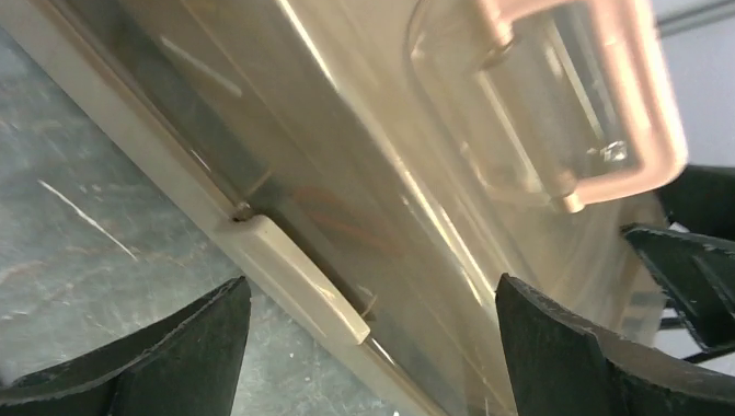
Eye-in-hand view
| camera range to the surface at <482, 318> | 222 mm |
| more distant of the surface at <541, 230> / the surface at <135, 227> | the surface at <135, 227> |
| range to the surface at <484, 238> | 216 mm |
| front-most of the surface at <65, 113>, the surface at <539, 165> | the surface at <539, 165> |
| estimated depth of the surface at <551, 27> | 224 mm |
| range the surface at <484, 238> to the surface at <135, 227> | 221 mm |
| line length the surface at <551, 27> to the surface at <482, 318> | 141 mm |
